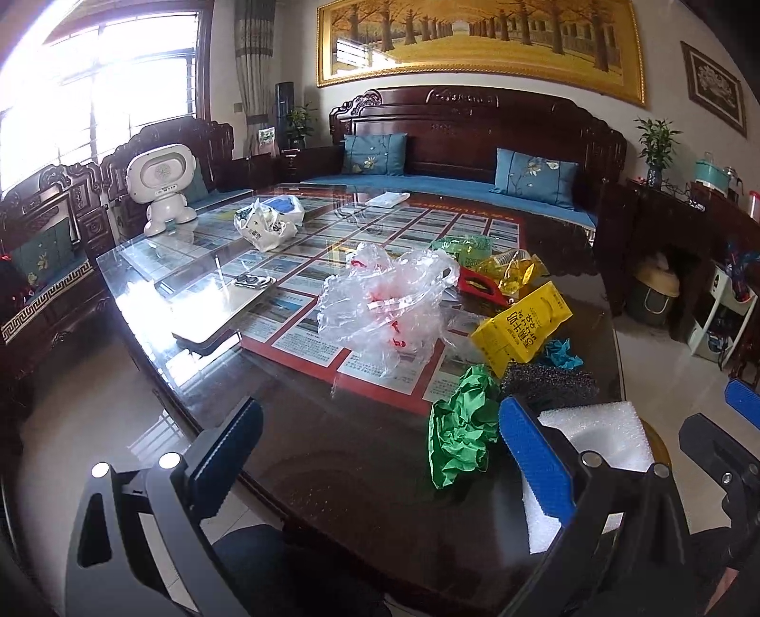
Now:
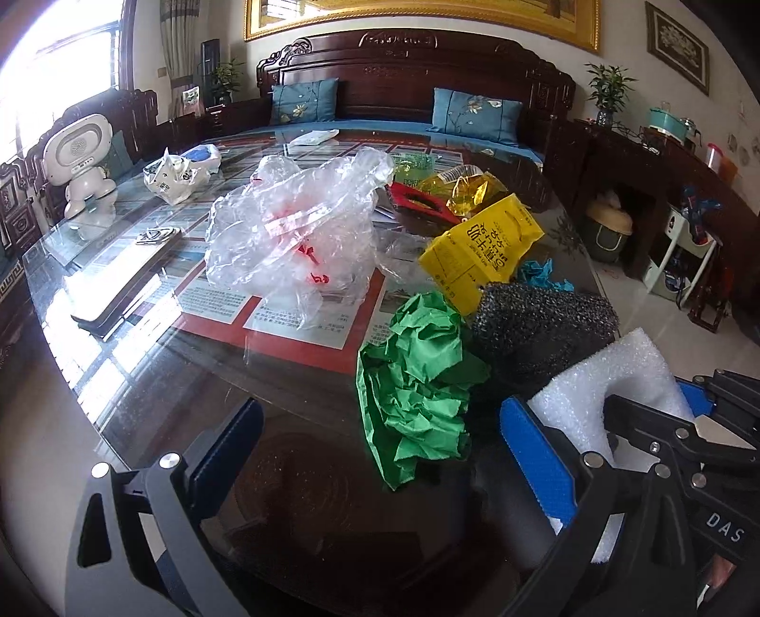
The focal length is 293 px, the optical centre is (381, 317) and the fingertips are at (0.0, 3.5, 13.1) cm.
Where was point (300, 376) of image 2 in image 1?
[377, 410]
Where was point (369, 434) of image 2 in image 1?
[430, 454]
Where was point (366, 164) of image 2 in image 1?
[439, 267]
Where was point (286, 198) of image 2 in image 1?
[380, 283]
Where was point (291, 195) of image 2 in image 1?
[385, 282]
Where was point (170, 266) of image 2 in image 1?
[267, 310]
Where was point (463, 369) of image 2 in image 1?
[491, 413]
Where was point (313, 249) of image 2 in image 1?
[397, 323]
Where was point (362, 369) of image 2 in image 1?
[433, 414]
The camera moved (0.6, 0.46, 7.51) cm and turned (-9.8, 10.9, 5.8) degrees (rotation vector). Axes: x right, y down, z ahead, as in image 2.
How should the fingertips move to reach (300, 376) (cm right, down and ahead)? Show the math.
Match in image 1: (377, 410)
Lens distortion: too large to triangulate
Depth: about 15.9 cm
Right of the camera: about -4.6 cm
Down from the camera: about 3.3 cm
Offset = (right, down, depth) - fingertips = (-4.6, 3.3, 15.9) - (0.0, 3.5, 13.1) = (-4.6, -0.2, 2.8) cm
Between the fingers? no
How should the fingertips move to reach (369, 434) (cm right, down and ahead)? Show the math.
Match in image 1: (430, 454)
Lens distortion: too large to triangulate
Depth: about 11.6 cm
Right of the camera: about -0.5 cm
Down from the camera: about 5.0 cm
Offset = (right, down, depth) - fingertips = (-0.5, 5.0, 11.6) - (0.0, 3.5, 13.1) = (-0.5, 1.5, -1.5) cm
Between the fingers? maybe
